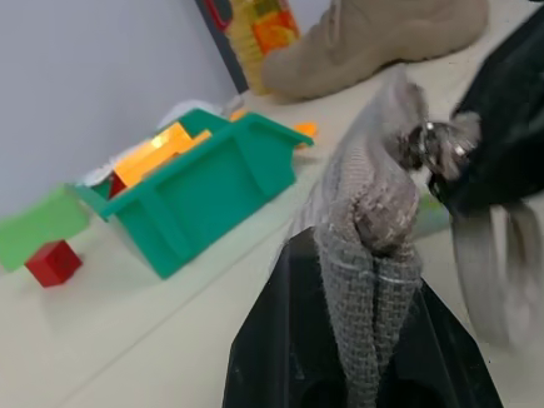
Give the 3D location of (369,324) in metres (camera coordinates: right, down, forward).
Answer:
(0.012, 0.015, 0.061)

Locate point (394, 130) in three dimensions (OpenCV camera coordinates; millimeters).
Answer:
(24, -14, 96)

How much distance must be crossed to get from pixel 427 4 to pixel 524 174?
1.542ft

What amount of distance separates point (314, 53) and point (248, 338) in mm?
536

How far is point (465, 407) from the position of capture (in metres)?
0.055

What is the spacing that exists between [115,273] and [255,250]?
14.3 cm

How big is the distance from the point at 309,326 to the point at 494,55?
0.070m

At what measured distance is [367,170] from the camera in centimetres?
7.5

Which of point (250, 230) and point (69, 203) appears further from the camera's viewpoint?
point (69, 203)

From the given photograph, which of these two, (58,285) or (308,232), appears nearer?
(308,232)

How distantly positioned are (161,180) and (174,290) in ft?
0.266

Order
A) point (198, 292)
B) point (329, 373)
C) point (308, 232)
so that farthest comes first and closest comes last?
point (198, 292) > point (308, 232) > point (329, 373)

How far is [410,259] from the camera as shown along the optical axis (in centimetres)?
6.5

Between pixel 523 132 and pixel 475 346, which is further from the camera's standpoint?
pixel 523 132

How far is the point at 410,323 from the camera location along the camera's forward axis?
0.064 meters

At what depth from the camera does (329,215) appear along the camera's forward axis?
0.066 meters

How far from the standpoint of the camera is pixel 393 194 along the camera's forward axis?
0.223 feet

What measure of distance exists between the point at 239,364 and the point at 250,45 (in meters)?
0.642

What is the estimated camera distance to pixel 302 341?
0.061 meters

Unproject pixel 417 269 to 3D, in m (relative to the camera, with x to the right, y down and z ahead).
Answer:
(0.019, 0.009, 0.064)

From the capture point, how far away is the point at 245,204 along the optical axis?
40.8 cm

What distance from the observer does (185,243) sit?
38.4 centimetres

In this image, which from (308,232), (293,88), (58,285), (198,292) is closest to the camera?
(308,232)
